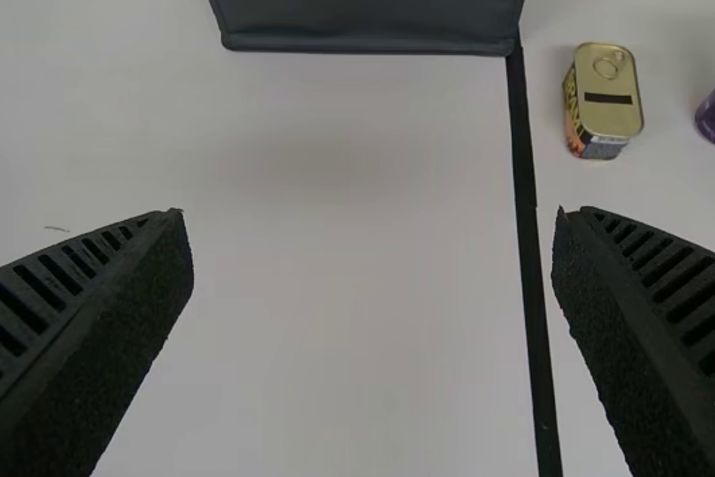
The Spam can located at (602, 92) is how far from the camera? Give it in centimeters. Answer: 47.2
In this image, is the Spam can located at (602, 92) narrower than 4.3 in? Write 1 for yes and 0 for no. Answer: 1
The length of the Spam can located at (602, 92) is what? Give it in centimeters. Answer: 11.0
